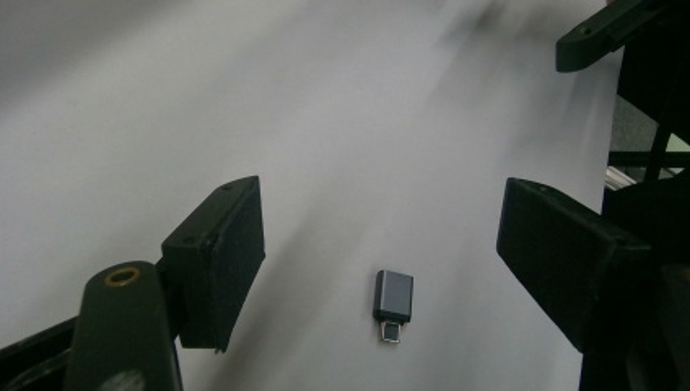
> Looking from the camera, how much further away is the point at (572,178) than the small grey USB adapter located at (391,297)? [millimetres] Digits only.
66
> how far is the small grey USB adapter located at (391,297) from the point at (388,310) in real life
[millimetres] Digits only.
5
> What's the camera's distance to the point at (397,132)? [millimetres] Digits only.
185
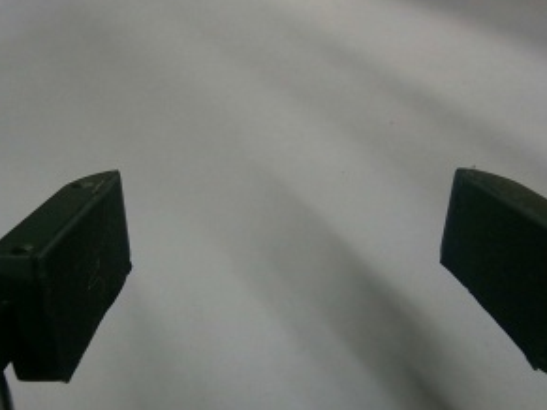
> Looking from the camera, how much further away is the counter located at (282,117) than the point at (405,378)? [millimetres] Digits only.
65
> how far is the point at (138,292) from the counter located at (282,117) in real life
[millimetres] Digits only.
100
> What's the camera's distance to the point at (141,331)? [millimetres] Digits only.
151
